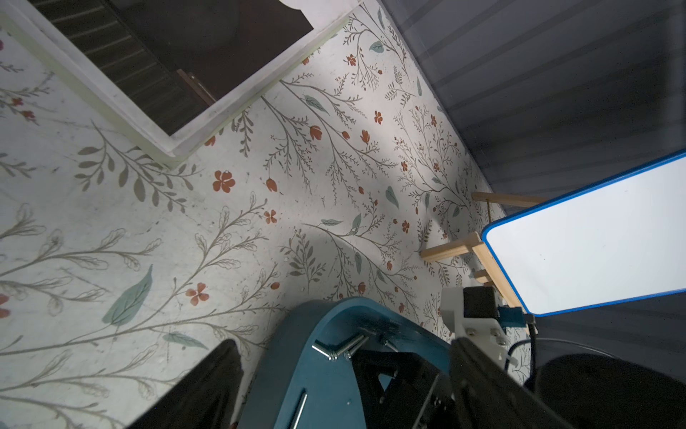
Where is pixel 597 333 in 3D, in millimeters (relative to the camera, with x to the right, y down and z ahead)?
(630, 275, 592)

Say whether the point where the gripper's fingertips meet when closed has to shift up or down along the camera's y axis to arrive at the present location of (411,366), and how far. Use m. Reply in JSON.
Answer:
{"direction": "down", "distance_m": 0.055}

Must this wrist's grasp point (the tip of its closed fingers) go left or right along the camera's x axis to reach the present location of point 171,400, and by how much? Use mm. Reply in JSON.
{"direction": "left", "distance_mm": 46}

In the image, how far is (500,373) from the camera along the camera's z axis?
0.073 m

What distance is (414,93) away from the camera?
1.228 feet

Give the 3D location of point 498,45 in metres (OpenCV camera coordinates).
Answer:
(0.236, -0.238, 0.363)

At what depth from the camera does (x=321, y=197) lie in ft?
0.799

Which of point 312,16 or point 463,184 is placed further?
point 463,184

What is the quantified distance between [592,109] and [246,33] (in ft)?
1.679

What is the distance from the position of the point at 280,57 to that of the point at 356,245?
0.585ft

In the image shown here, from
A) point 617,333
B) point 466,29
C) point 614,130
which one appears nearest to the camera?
point 466,29

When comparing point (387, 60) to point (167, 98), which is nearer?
point (167, 98)

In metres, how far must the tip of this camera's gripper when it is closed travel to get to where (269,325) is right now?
0.124

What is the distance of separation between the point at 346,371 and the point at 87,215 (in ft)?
0.761

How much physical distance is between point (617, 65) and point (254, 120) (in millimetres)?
482

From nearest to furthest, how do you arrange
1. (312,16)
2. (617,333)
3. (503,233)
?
1. (312,16)
2. (503,233)
3. (617,333)

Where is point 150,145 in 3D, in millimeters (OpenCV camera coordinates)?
(-123, -41, 155)

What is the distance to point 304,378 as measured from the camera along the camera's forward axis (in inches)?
8.24

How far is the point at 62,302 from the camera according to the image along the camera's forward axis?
129mm

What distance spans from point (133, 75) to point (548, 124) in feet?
1.858

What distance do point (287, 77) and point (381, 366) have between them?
26.2 cm

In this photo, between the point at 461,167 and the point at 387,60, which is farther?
the point at 461,167

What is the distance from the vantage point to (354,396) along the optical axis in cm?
24.4

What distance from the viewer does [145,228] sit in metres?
0.154

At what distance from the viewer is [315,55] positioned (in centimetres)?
25.6

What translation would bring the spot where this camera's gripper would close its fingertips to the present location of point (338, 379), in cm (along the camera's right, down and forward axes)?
(-0.4, 9.9, 13.7)

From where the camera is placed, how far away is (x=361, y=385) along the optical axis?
209 mm
